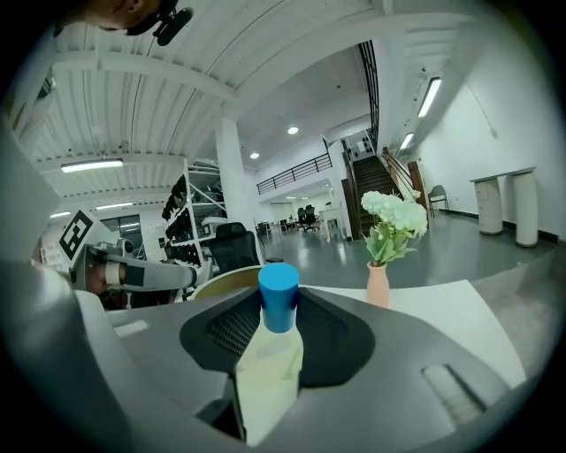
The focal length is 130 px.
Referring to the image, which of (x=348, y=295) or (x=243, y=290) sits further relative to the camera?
(x=348, y=295)

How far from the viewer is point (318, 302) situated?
77 mm

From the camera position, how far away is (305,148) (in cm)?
579.6

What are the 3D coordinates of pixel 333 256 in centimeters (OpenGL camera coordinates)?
(92.9, -58.9, -221.6)

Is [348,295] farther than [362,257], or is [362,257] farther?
[362,257]

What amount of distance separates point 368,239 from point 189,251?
1.816 m

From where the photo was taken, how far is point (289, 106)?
3472 mm

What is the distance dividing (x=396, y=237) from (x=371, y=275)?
11.4 centimetres

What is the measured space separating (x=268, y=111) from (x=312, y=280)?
477.7cm

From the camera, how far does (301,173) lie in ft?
19.684

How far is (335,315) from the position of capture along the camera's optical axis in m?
0.060

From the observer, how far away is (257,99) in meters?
1.360

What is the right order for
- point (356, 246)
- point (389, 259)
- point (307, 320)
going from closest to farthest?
point (307, 320)
point (389, 259)
point (356, 246)

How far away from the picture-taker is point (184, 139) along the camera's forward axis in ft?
6.174

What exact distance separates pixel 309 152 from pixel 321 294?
22.014 ft

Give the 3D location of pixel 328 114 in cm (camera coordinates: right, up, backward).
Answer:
(184.1, 416.0, -417.2)

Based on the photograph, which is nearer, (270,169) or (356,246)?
(356,246)

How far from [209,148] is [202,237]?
73.59 inches

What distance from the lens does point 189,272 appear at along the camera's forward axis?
0.129m

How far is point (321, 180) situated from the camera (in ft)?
18.118

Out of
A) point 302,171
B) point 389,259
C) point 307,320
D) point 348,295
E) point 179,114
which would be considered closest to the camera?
point 307,320

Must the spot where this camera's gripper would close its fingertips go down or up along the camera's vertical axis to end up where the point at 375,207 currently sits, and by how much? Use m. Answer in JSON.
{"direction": "up", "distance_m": 0.081}

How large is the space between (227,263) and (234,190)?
84.8 cm

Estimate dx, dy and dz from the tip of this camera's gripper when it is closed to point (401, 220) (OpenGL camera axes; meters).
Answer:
(0.211, 0.056, -0.076)

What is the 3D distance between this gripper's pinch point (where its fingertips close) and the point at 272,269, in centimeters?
1.4

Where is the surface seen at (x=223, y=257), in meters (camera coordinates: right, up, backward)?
(-0.608, -0.366, -1.330)

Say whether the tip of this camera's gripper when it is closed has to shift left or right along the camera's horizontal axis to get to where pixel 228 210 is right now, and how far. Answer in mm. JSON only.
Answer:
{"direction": "left", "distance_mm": 641}
